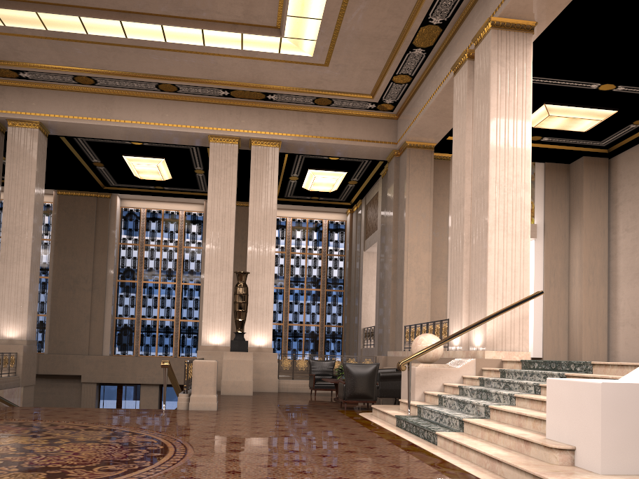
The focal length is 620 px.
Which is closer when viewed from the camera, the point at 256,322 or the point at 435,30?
the point at 435,30

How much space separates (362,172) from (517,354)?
10649 millimetres

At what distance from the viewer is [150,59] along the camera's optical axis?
14.2m

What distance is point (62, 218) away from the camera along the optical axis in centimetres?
2173

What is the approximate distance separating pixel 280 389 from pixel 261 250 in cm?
352

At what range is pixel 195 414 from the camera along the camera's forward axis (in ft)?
29.5

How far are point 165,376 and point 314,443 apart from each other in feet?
13.6

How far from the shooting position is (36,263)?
15322 millimetres

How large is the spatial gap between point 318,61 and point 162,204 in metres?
10.8

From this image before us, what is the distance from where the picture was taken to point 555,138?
15.7 m

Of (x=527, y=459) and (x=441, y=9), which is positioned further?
(x=441, y=9)

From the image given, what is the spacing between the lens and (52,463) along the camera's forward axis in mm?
4936

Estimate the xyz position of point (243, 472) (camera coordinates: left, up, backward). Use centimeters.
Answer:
(61, -184, -472)

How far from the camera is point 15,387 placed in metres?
13.8

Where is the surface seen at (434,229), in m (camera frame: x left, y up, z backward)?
(-3.00, 0.26, -16.30)

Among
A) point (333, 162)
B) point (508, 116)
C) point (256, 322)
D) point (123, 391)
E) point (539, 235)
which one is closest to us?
point (508, 116)

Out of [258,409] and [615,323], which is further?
[615,323]

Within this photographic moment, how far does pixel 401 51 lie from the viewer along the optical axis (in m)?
13.3

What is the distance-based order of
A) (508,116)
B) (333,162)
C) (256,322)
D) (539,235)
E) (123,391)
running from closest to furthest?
1. (508,116)
2. (256,322)
3. (539,235)
4. (333,162)
5. (123,391)

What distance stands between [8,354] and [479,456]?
488 inches

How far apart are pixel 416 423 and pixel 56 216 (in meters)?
17.9

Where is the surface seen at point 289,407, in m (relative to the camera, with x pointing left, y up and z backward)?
(0.53, -2.95, -10.60)

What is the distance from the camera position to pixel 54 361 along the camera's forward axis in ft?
67.3
